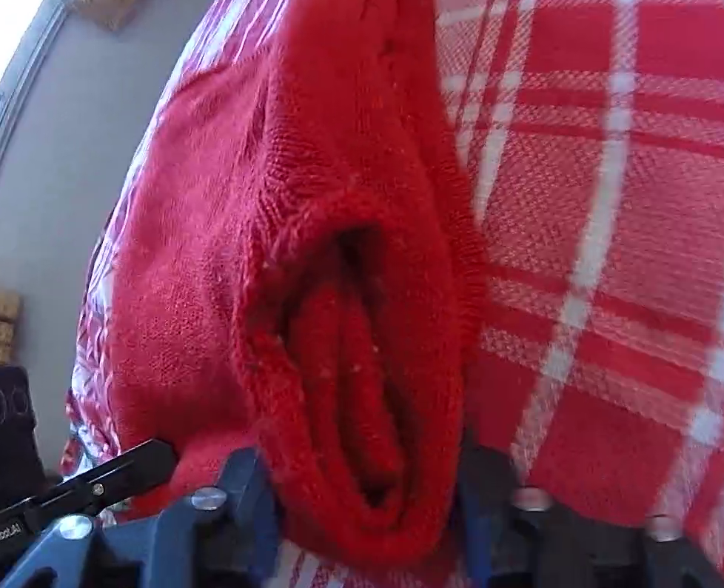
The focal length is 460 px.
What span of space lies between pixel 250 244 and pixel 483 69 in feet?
0.301

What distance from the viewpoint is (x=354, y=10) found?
12.4 centimetres

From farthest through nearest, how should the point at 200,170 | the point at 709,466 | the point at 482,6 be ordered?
1. the point at 200,170
2. the point at 482,6
3. the point at 709,466

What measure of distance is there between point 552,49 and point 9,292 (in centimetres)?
149.6

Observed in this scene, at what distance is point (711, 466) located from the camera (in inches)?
2.39

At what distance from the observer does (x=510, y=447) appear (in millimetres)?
93

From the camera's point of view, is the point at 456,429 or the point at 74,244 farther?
the point at 74,244

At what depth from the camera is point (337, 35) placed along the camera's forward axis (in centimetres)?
11.7

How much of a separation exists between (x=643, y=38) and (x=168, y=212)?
0.654ft

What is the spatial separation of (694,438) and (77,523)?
11.9 cm

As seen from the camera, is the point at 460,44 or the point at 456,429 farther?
the point at 460,44

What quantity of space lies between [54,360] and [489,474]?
61.03 inches

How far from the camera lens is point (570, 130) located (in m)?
0.100

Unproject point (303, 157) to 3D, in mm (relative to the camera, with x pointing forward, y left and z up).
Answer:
(98, 13, 30)

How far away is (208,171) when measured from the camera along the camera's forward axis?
0.186 metres

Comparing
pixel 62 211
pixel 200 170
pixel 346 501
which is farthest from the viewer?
pixel 62 211

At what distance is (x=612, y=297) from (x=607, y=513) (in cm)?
4.5

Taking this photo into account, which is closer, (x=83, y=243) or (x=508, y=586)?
(x=508, y=586)

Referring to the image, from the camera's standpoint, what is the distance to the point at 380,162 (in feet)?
0.342

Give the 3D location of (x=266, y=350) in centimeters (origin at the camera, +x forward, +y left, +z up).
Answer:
(9.0, 1.9, -1.1)

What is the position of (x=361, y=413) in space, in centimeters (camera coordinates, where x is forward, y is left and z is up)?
(9.1, 0.0, -2.5)

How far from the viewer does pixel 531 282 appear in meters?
0.100

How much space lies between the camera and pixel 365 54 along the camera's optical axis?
12.0cm
